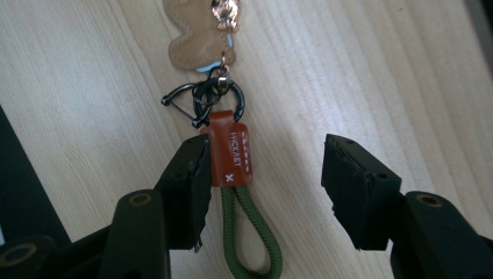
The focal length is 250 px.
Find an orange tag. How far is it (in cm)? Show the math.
Pixel: (228, 131)
Opposite edges: (220, 112), (233, 186)
Apparent span = √((233 - 220)² + (186 - 112)²) = 75 px
Actual span ≈ 4.0 cm
Distance = focal length · actual span / apparent span = 250 · 4.0 / 75 = 13.3 cm
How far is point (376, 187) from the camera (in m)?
0.068
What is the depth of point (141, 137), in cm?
14.5
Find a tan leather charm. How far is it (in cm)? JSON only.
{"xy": [198, 49], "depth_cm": 13.6}
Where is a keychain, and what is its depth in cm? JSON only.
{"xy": [231, 170], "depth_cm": 13.2}
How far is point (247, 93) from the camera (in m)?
0.141
